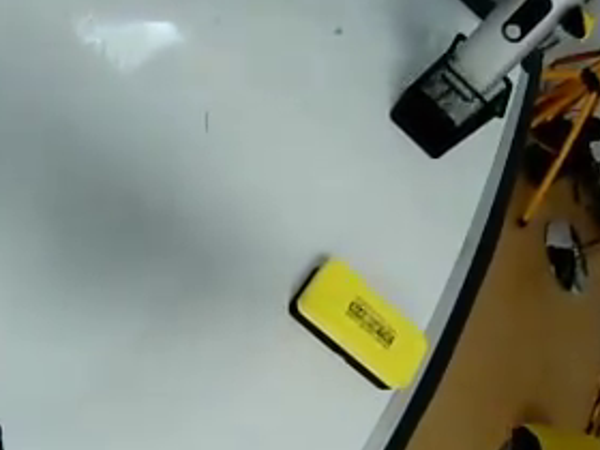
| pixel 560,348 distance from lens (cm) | 165 |
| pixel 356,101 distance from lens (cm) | 45 |
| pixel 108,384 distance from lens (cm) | 26 |
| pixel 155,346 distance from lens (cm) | 28 |
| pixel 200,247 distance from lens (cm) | 32 |
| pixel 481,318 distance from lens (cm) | 150 |
